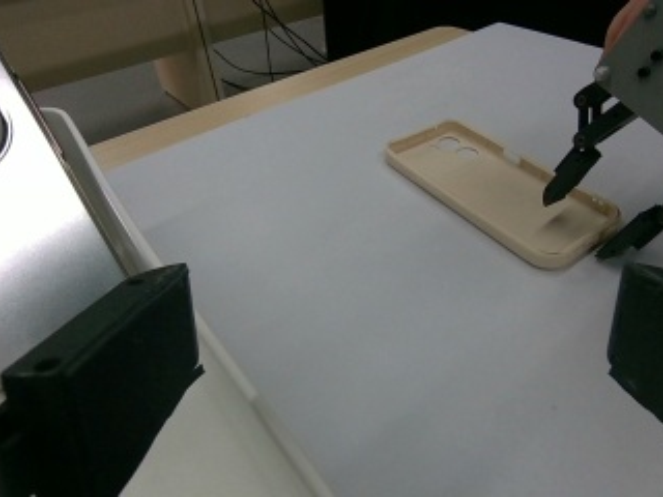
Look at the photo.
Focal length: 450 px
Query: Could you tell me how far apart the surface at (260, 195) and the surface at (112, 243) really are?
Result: roughly 4.6 inches
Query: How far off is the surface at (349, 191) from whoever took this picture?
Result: roughly 13.3 inches
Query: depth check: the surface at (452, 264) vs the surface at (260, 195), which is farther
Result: the surface at (260, 195)
